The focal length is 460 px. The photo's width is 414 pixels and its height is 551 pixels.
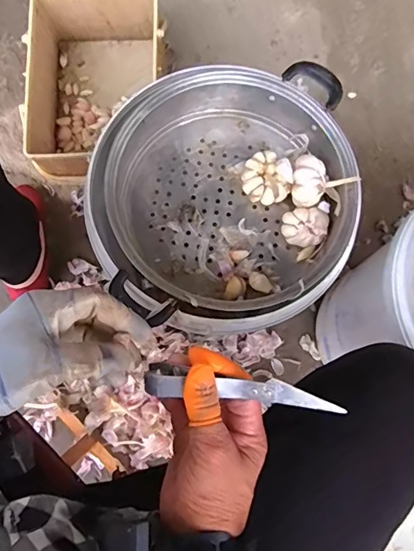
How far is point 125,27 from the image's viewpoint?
86.4 centimetres

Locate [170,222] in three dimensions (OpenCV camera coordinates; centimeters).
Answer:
(-4.5, -6.5, 56.4)

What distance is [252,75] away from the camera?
52.4 cm

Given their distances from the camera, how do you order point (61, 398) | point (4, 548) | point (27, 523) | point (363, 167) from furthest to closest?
point (363, 167)
point (61, 398)
point (27, 523)
point (4, 548)

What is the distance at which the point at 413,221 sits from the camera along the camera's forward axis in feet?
1.74

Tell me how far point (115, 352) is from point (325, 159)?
1.193 ft

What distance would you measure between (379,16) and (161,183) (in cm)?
63.9

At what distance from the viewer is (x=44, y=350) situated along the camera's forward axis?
0.30m

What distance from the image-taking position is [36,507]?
0.31m

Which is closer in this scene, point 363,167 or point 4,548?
point 4,548

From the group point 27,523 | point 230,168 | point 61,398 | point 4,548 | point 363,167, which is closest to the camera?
point 4,548

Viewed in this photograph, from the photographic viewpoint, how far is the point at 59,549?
1.028ft

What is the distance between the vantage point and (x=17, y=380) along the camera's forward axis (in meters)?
0.29

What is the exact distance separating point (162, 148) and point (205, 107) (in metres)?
0.07

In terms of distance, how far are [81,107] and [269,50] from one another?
38.7cm

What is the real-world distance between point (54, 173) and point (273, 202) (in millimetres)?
444

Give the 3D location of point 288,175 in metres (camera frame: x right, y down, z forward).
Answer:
(0.094, -0.117, 0.542)

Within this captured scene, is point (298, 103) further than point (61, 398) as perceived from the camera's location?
No

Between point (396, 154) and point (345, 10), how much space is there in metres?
0.30

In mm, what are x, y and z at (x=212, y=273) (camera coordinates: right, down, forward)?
(6, -2, 554)

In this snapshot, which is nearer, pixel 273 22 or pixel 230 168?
pixel 230 168

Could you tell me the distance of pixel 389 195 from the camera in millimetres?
887

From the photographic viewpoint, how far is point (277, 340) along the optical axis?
83.4 cm
